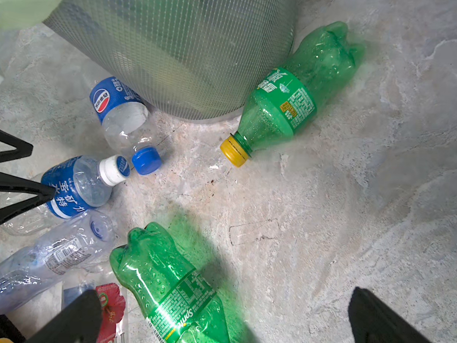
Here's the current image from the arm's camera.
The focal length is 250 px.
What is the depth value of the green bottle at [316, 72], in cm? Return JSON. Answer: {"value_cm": 25.0}
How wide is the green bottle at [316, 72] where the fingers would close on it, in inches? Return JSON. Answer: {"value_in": 2.2}
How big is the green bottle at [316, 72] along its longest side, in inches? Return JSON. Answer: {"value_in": 6.3}
